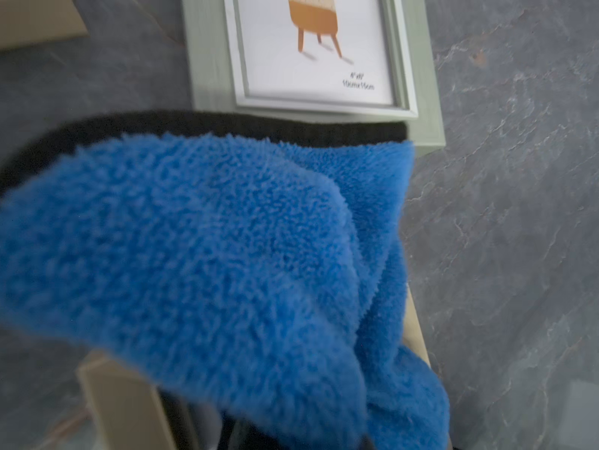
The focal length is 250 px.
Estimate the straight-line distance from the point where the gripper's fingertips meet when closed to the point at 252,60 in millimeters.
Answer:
128

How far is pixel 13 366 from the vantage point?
3.58 inches

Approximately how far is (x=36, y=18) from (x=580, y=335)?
1.439ft

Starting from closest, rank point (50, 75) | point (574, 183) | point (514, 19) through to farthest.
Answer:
point (50, 75) < point (514, 19) < point (574, 183)

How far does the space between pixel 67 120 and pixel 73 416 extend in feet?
0.36

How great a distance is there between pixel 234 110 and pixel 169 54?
45 millimetres

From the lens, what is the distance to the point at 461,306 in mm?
185

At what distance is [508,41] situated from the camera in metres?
0.23

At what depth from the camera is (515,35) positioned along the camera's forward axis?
0.770 feet

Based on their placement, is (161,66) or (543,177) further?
(543,177)

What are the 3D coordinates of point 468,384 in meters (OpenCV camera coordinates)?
(0.121, 0.107, 0.184)

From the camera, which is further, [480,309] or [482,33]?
[482,33]

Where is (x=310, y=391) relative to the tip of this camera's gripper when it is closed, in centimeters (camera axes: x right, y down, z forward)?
(0.4, -1.7, -4.4)

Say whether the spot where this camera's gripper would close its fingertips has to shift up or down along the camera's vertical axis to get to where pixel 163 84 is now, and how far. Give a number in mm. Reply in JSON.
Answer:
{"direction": "up", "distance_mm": 110}

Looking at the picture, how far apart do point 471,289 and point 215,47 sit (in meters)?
0.22

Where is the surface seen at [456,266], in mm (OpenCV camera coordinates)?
(114, 28, 185)

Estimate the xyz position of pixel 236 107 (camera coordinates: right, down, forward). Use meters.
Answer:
(-0.028, -0.048, 0.109)

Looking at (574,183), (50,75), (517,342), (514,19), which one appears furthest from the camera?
(574,183)

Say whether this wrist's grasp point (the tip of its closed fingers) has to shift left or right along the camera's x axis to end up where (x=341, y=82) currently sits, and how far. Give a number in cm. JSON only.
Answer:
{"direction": "right", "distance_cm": 2.6}

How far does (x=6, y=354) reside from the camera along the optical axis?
0.296ft

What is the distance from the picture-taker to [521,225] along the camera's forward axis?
22.2 centimetres

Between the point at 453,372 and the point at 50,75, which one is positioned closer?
the point at 50,75

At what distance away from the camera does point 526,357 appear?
0.21 metres

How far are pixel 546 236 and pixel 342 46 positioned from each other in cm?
24.7

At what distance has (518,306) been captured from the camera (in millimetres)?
213

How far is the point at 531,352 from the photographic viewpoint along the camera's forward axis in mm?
217

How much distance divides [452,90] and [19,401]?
29.0cm
